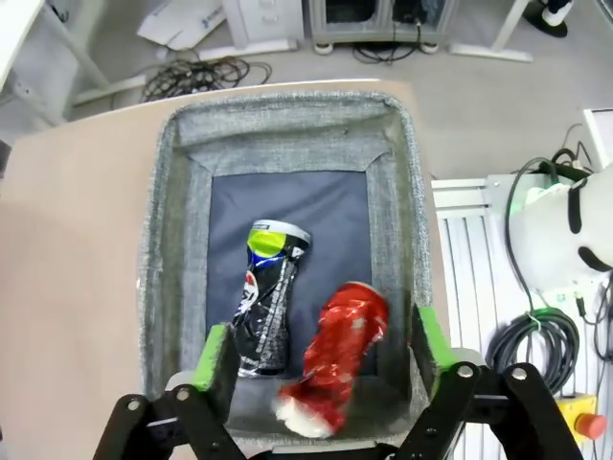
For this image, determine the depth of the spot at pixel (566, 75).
1368 mm.
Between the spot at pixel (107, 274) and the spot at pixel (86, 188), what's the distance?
Looks like 115 mm.
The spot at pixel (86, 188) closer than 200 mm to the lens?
no
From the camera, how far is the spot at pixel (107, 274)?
Looks like 336 mm.
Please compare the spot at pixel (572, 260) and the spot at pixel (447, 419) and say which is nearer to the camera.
I'd say the spot at pixel (447, 419).
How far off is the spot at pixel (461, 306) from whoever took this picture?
Depth: 451 mm.
